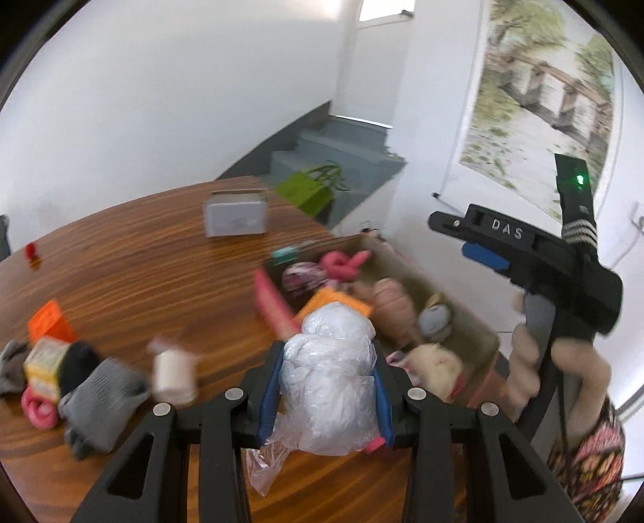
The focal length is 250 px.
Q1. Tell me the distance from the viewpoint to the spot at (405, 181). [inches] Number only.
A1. 50

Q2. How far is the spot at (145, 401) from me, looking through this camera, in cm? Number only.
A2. 17

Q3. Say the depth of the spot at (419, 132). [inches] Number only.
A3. 43

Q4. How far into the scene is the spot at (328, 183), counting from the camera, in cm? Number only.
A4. 119

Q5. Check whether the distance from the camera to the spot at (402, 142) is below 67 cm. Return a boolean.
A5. false

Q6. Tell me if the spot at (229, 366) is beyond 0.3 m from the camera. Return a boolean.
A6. false

